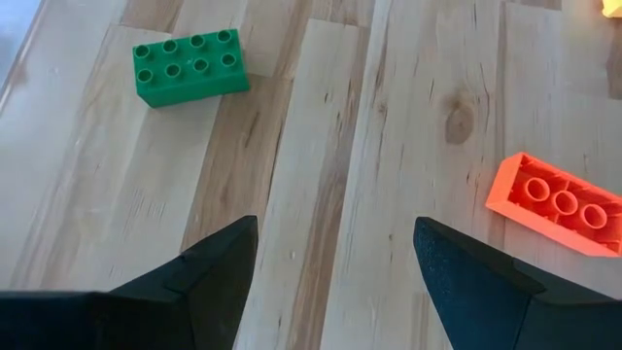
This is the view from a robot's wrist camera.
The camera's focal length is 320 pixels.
* **the green block at 189,68 length estimate:** 6.2 cm
* **viewer distance to the green block at 189,68:** 18.3 cm
